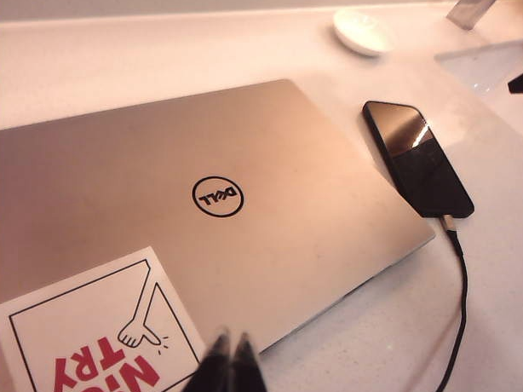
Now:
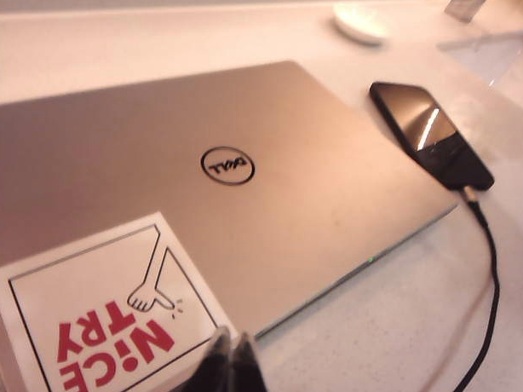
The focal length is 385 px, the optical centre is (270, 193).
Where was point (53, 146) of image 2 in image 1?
[51, 175]
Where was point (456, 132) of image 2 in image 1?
[442, 157]
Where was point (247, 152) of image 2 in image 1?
[237, 182]
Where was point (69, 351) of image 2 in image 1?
[64, 385]
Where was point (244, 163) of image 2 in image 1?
[233, 193]
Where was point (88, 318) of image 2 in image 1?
[81, 353]
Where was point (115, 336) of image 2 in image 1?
[106, 371]
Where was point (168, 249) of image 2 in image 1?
[157, 284]
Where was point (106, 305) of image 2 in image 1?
[99, 341]
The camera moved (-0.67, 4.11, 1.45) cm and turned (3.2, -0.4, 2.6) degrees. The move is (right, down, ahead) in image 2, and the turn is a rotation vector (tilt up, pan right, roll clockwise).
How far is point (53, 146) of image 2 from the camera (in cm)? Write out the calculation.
In image 1: (51, 175)
Lens distortion: small
Without the rotation = (51, 175) rotated by (-3.2, 0.4, -2.6) degrees = (55, 206)
Shift in y = 206 - 146 = 60 px
Pixels from centre = 206 - 193 = 13 px
Depth = (focal length · move down - pixels from centre · move ahead) / shift = (385 · 4.11 - 13 · 1.45) / 60 = (1582.35 - 18.85) / 60 = 1563.5 / 60 = 26.1 cm
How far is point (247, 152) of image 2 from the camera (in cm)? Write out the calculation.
In image 1: (237, 182)
Lens distortion: small
Without the rotation = (237, 182) rotated by (-3.2, 0.4, -2.6) degrees = (240, 205)
Shift in y = 205 - 152 = 53 px
Pixels from centre = 205 - 193 = 12 px
Depth = (focal length · move down - pixels from centre · move ahead) / shift = (385 · 4.11 - 12 · 1.45) / 53 = (1582.35 - 17.4) / 53 = 1564.95 / 53 = 29.5 cm
